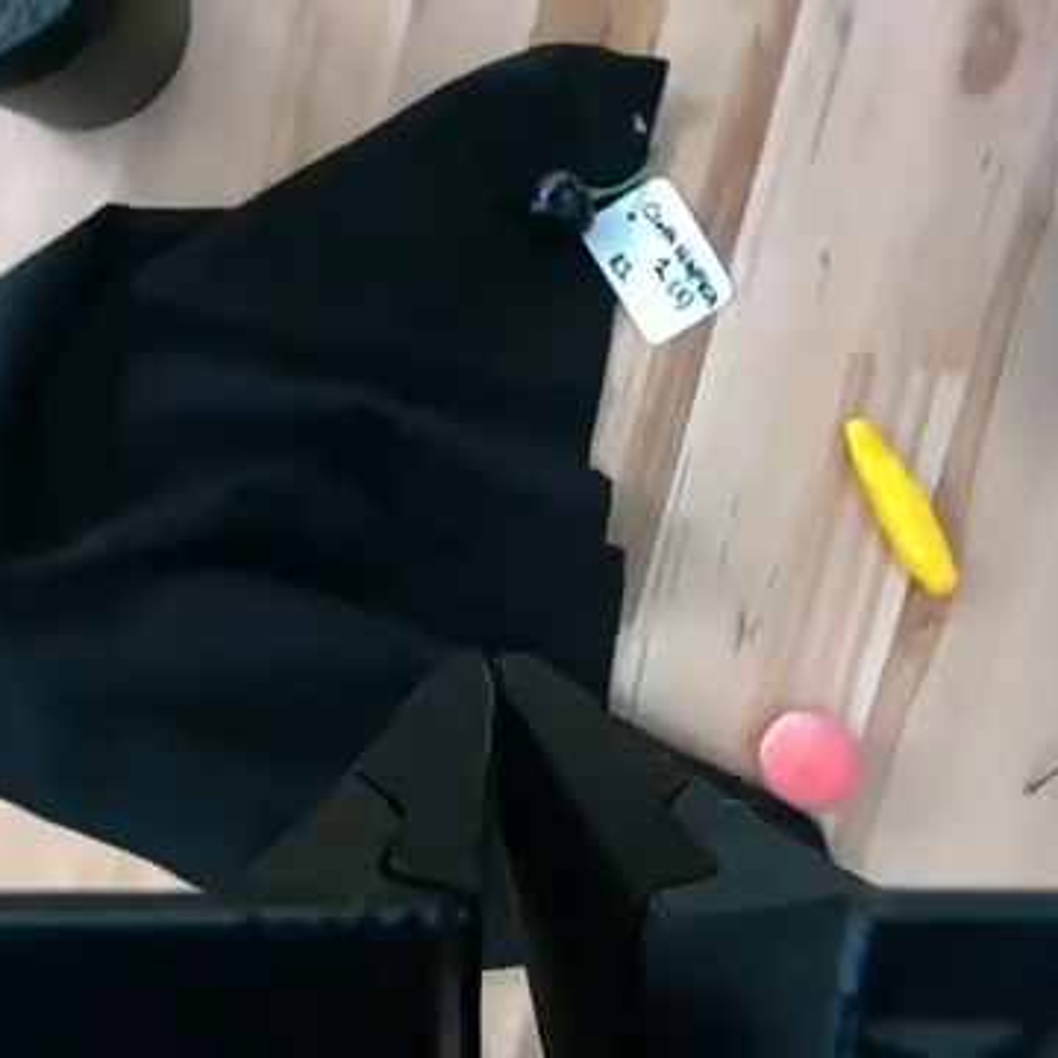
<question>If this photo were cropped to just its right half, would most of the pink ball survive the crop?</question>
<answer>yes</answer>
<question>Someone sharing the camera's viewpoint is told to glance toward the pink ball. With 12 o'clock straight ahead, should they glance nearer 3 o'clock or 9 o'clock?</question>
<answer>3 o'clock</answer>
